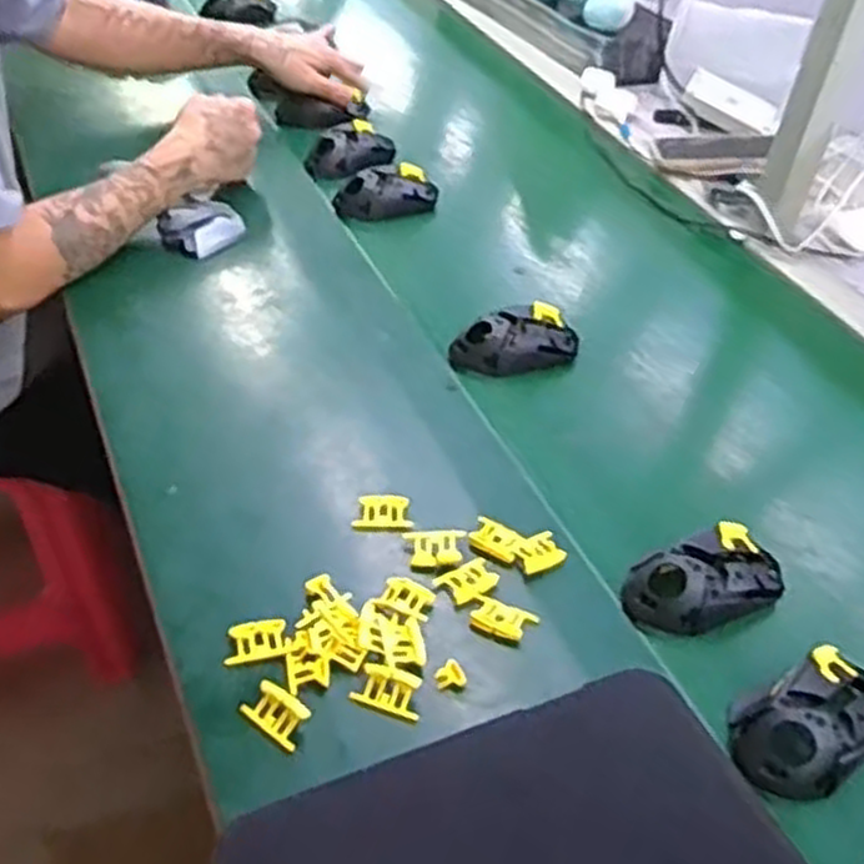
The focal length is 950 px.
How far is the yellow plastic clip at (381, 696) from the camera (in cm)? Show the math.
Edge pixels: (350, 692), (418, 716)
True span: about 4.6 cm
Span in pixels = sqrt((418 - 350)^2 + (716 - 692)^2) = 72 px
Depth = focal length * true span / span in pixels = 950 * 4.6 / 72 = 60.7 cm
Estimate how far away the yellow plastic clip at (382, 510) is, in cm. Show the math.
Edge pixels: (351, 523), (413, 523)
True span: about 4.6 cm
Span in pixels = 413 - 351 = 62 px
Depth = focal length * true span / span in pixels = 950 * 4.6 / 62 = 70.5 cm
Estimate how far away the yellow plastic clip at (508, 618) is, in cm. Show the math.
Edge pixels: (478, 599), (539, 622)
True span: about 4.4 cm
Span in pixels = sqrt((539 - 478)^2 + (622 - 599)^2) = 65 px
Depth = focal length * true span / span in pixels = 950 * 4.4 / 65 = 64.3 cm
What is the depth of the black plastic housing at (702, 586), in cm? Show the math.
Edge pixels: (629, 619), (768, 552)
True span: about 10.8 cm
Span in pixels = sqrt((768 - 629)^2 + (619 - 552)^2) = 154 px
Depth = focal length * true span / span in pixels = 950 * 10.8 / 154 = 66.6 cm
